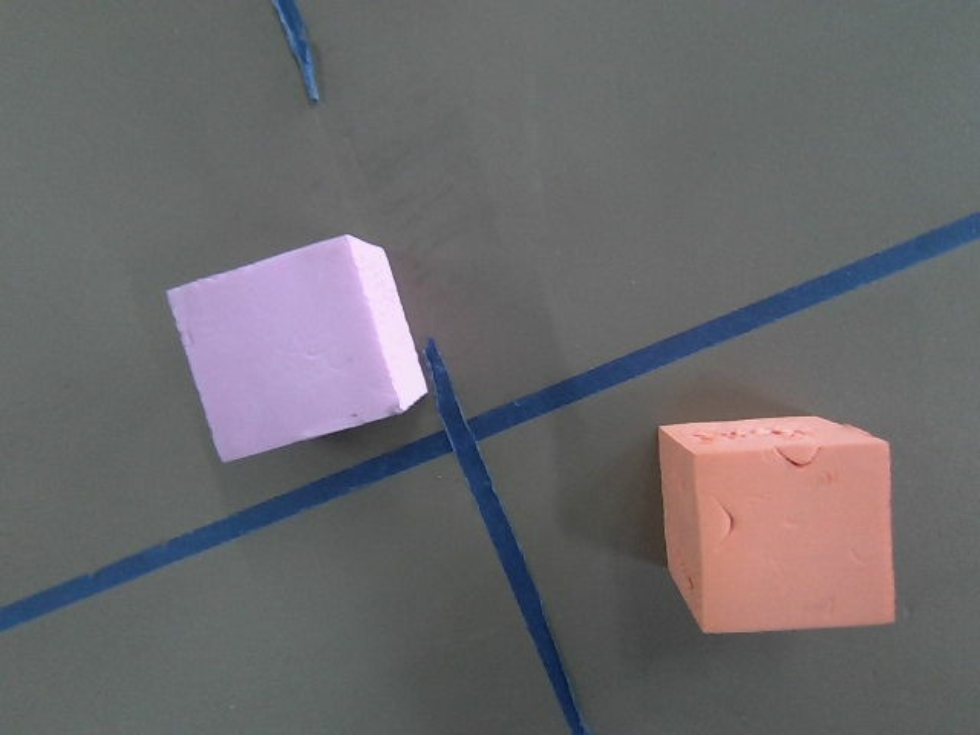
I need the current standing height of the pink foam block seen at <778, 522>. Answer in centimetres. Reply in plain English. It's 6.3 centimeters tall.
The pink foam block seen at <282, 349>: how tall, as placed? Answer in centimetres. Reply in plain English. It's 5.9 centimeters tall.
